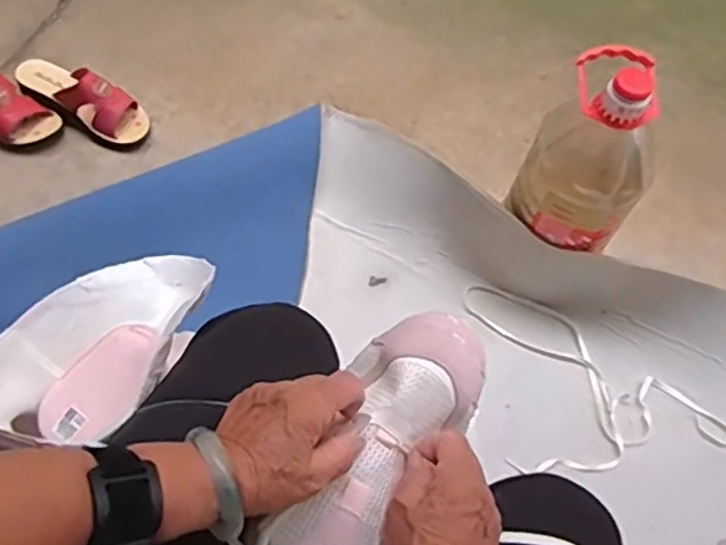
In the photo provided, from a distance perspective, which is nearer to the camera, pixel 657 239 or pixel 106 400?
pixel 106 400

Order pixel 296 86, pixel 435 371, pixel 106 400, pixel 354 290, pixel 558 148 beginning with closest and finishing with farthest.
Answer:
pixel 435 371, pixel 106 400, pixel 558 148, pixel 354 290, pixel 296 86

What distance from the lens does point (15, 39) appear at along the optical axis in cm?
117.3

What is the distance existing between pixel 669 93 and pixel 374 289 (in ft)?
2.179

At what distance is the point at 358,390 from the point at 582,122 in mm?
512

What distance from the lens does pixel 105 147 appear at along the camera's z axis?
107.6cm

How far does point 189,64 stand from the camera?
1192 mm

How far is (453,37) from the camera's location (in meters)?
1.302

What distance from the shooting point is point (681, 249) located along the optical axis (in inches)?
43.07

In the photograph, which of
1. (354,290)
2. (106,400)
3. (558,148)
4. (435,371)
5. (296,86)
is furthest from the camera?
(296,86)

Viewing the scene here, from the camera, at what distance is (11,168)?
1.035 metres

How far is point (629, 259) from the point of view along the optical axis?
41.66 inches

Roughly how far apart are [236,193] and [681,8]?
3.348 ft

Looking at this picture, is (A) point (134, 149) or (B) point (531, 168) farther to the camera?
(A) point (134, 149)

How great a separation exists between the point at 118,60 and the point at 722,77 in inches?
43.26

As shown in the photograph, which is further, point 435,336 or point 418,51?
point 418,51

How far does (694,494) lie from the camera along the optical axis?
92.2 centimetres

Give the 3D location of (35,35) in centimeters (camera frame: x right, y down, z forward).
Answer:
(-55.9, -40.4, 118.5)

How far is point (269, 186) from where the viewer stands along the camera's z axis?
1022 millimetres

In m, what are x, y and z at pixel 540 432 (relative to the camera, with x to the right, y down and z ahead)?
(0.229, 0.207, 0.932)

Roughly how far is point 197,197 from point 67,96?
0.893ft

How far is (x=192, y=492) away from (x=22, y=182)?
2.652 feet

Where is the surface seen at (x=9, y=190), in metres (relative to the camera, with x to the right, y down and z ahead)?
(-0.519, -0.119, 1.016)
